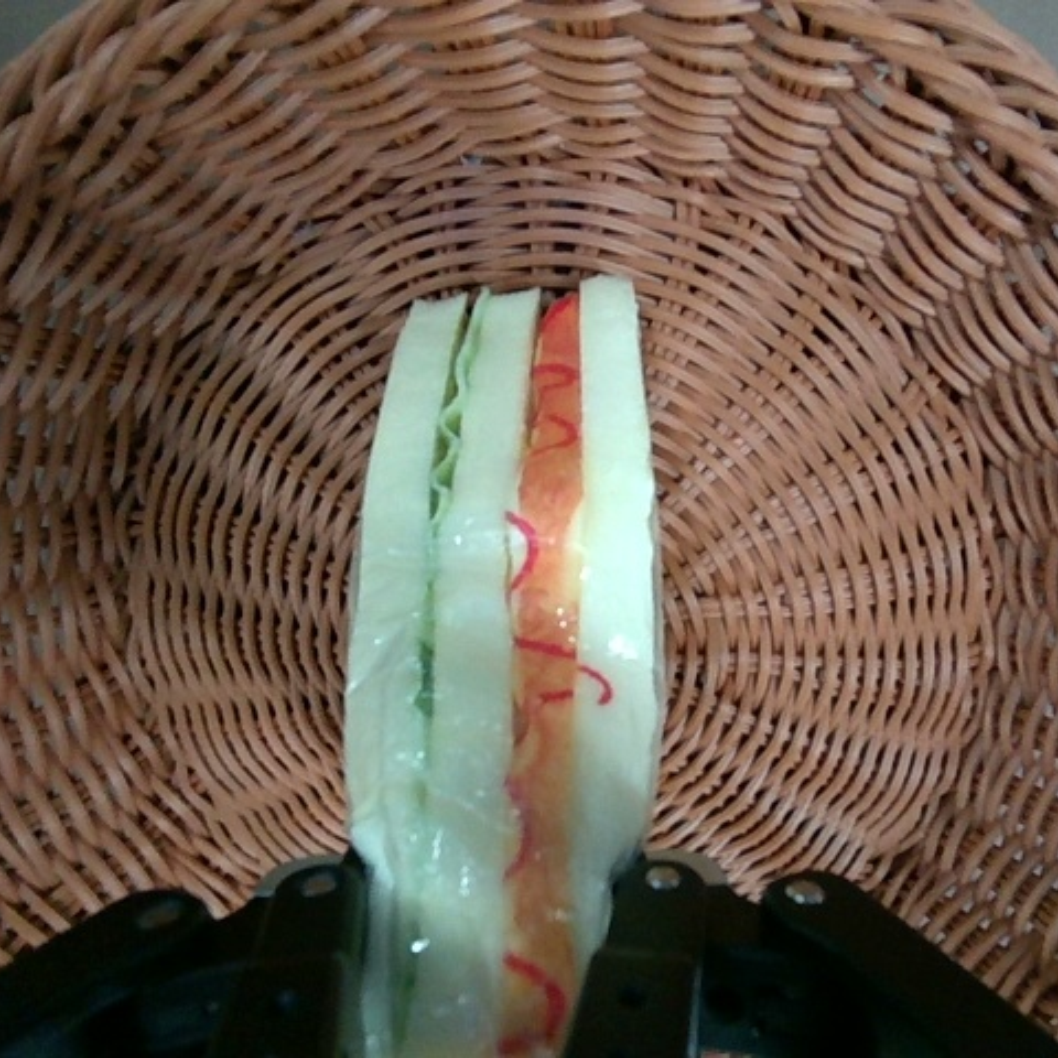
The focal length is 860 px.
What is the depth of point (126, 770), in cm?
22.0
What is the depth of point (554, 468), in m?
0.140
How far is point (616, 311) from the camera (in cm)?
16.4
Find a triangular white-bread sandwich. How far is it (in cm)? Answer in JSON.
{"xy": [501, 728], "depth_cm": 12.3}
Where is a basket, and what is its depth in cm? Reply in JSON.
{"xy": [977, 519], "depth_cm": 19.9}
